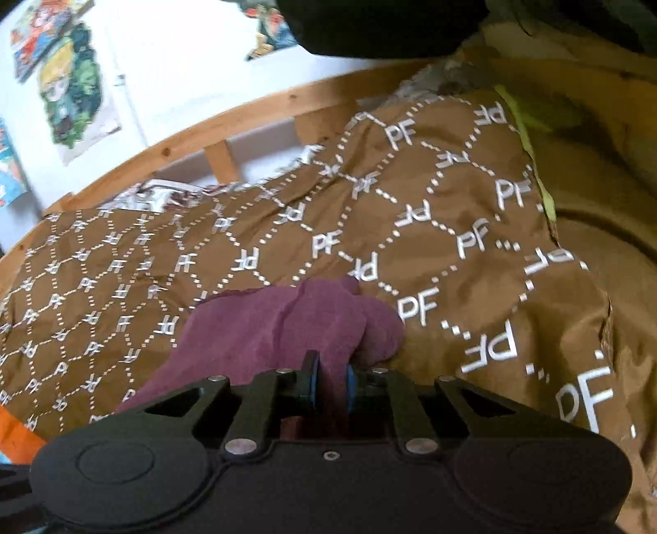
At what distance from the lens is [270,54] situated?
48.3 centimetres

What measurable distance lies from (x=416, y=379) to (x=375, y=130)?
26.0 centimetres

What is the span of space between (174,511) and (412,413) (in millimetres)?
56

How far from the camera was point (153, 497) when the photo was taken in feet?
0.12

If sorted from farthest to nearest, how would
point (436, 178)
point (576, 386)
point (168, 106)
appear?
1. point (168, 106)
2. point (436, 178)
3. point (576, 386)

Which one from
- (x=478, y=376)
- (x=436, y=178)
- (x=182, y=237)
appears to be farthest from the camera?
(x=182, y=237)

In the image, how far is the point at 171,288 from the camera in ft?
1.19

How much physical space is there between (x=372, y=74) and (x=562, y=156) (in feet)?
1.20

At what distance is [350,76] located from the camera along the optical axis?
455mm

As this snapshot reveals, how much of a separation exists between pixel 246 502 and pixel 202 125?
603mm

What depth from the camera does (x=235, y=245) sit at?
35.6cm

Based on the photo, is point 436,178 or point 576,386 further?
point 436,178

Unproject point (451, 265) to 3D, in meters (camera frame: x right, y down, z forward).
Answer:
(0.090, -0.002, 0.212)

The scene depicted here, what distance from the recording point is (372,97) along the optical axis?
474mm

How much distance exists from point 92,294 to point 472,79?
0.66m

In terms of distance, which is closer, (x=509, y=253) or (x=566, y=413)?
(x=566, y=413)

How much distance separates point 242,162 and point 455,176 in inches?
17.54

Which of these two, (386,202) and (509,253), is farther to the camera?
(386,202)

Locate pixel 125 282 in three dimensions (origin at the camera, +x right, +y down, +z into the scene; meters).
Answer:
(-0.326, 0.020, 0.415)

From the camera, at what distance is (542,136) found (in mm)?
219

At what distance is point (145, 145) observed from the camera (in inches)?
22.78

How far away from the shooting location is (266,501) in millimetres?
39

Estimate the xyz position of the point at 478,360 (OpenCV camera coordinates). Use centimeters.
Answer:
(7.9, 4.9, 14.4)
